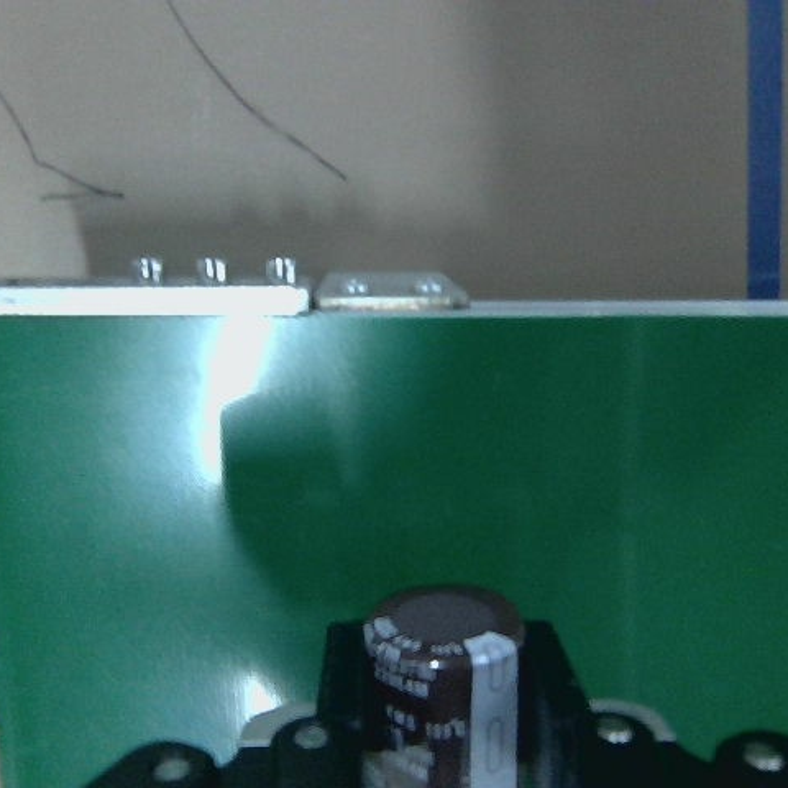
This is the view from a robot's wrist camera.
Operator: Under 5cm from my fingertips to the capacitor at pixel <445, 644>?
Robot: yes
